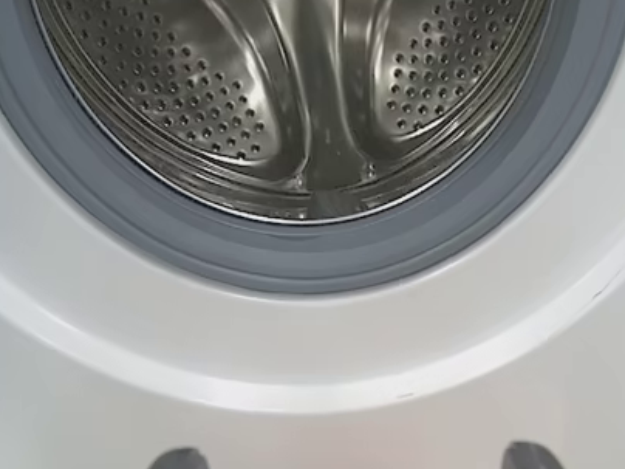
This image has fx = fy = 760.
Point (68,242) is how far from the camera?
46.6 centimeters
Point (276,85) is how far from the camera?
80.9 centimeters
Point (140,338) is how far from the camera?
49.2 centimeters
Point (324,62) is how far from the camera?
79.7 centimeters
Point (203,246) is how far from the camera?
47.2 centimeters
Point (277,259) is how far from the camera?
47.7 centimeters
